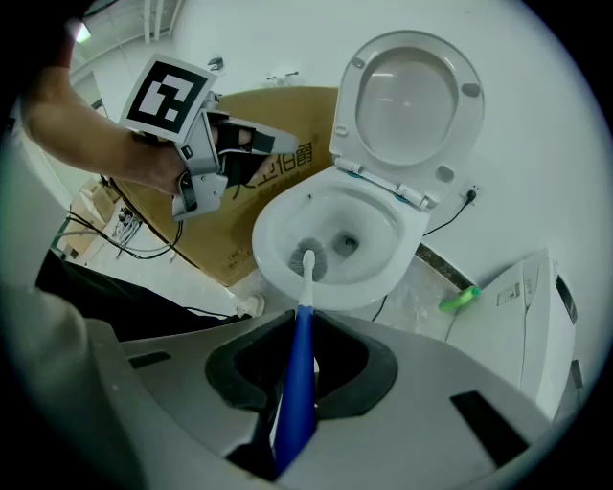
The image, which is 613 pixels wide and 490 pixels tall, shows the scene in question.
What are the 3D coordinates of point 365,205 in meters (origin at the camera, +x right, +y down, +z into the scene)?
(0.188, -0.118, 0.437)

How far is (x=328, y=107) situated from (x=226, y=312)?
0.898 metres

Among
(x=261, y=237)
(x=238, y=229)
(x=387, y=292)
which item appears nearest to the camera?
(x=387, y=292)

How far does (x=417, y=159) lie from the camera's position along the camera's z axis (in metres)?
0.263

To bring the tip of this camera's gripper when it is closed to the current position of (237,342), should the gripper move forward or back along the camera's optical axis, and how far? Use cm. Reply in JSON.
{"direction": "back", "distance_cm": 5.0}

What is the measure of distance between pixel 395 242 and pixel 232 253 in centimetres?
52.6

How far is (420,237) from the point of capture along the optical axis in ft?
0.919

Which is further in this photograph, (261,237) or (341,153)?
(341,153)

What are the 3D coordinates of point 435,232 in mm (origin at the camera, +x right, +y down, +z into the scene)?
(593, -46, 537)

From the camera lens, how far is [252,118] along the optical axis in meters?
0.279

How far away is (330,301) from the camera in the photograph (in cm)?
21.1

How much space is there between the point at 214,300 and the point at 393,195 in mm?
803

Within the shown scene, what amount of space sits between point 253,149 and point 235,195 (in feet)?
0.966

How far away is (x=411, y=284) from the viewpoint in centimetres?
59.7

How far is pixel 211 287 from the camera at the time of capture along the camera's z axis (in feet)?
1.980

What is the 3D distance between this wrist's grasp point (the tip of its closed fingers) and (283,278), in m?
0.137

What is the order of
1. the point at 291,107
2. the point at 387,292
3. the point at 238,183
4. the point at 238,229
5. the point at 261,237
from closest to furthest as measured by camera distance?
1. the point at 238,183
2. the point at 387,292
3. the point at 261,237
4. the point at 291,107
5. the point at 238,229

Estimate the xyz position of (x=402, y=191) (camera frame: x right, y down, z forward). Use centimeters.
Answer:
(25.1, -13.1, 32.7)

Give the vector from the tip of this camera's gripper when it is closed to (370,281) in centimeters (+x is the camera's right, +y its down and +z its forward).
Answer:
(11.5, 1.5, 12.3)

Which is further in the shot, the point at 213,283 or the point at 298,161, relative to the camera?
the point at 213,283

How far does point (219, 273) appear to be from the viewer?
1.662 ft

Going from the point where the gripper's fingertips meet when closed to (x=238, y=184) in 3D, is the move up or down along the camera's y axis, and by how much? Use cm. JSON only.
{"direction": "up", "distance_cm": 13.5}

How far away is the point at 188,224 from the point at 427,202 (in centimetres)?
61.6

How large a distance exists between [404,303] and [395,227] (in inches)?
16.43

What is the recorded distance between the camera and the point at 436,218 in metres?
0.501

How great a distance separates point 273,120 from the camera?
0.320 m
